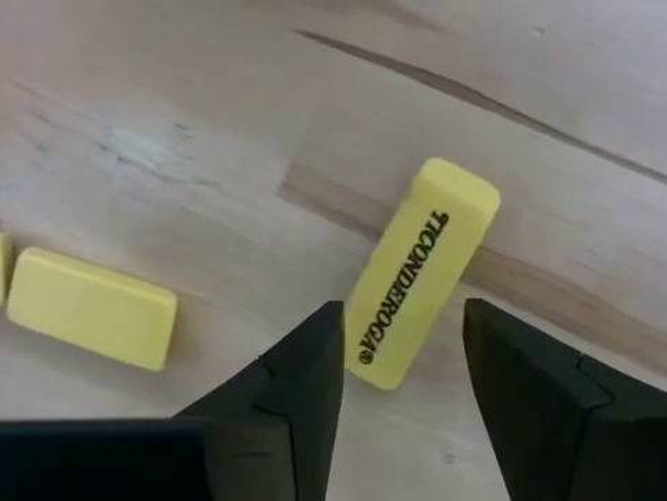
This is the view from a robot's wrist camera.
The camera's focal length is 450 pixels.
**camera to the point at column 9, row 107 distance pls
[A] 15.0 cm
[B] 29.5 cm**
A

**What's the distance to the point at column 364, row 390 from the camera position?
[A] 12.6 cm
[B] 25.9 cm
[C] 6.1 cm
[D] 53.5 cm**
A

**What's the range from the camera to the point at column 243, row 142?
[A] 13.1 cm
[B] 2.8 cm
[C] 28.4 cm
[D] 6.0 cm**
A

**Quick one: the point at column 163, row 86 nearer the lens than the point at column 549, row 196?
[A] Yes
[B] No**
B

